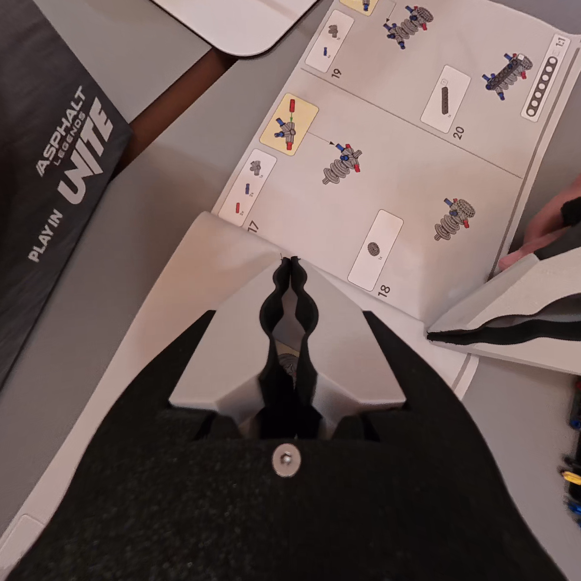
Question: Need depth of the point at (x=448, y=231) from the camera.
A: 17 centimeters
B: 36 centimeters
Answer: A

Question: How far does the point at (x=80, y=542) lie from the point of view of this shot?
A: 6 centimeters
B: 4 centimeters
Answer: B

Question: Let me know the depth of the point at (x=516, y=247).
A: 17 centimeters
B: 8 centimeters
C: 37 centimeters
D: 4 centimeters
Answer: A

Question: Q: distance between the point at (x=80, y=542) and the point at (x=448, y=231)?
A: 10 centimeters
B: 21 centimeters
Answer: B

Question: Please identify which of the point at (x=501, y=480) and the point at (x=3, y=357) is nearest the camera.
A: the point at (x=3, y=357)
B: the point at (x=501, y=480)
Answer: B

